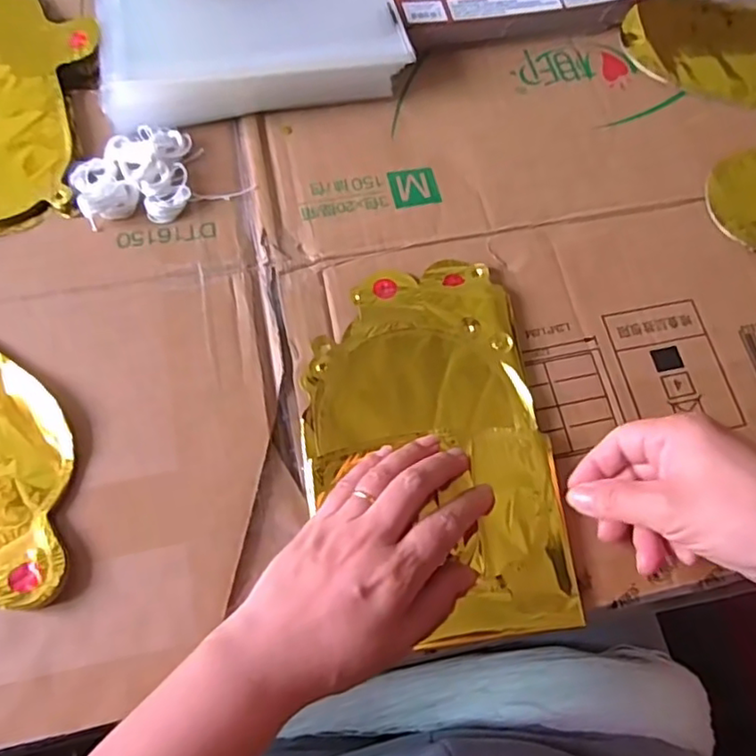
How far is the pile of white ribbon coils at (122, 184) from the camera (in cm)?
42.6
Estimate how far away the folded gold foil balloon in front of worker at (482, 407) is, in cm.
37.2
